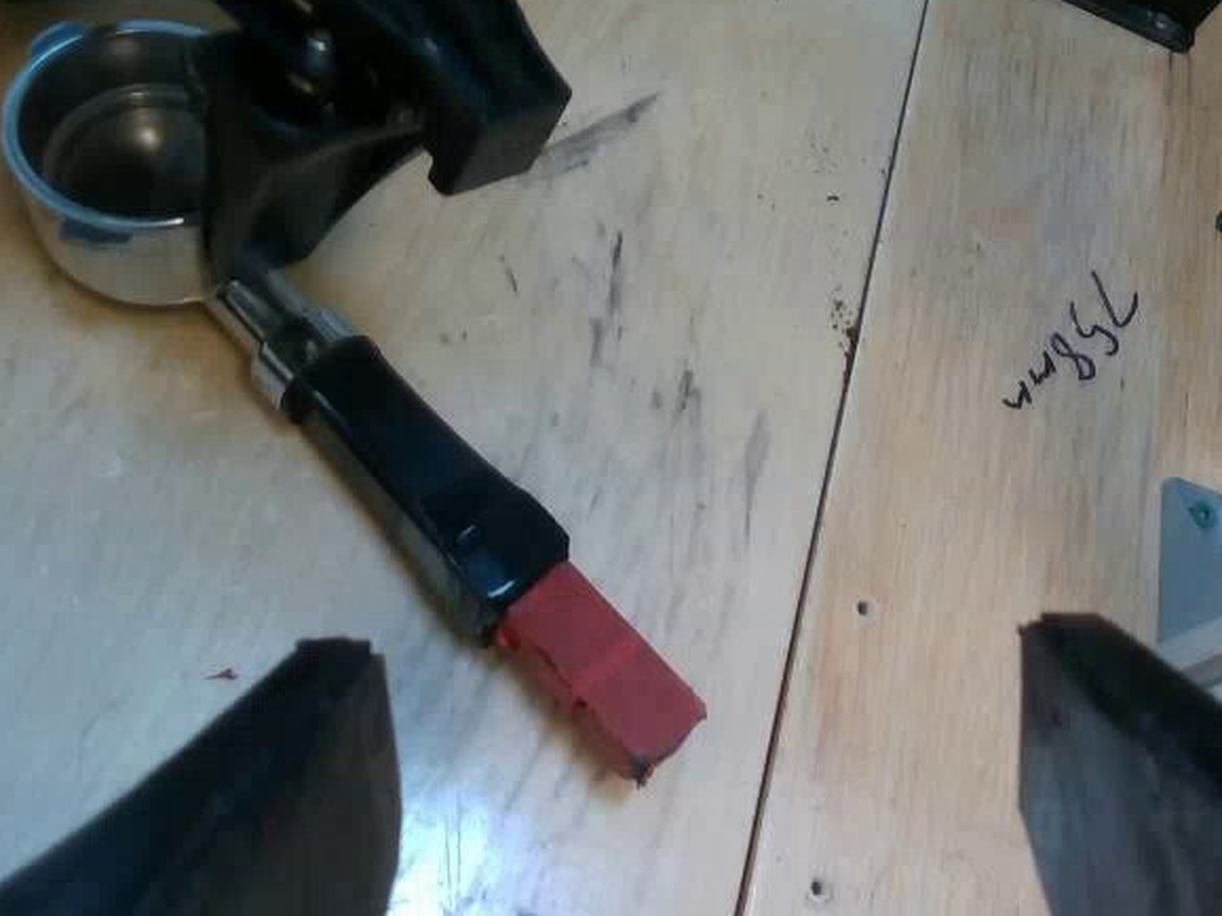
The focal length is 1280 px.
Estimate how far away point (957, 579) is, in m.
0.342
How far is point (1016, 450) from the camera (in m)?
0.367
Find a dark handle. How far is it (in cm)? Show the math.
Pixel: (480, 537)
Endpoints: (303, 367), (526, 589)
Size in pixels = sqrt((526 - 303)**2 + (589 - 367)**2) = 315 px
True size ~ 7.1 cm
Depth = focal length * true size / size in pixels = 1280 * 7.1 / 315 = 28.9 cm
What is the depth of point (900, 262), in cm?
38.4
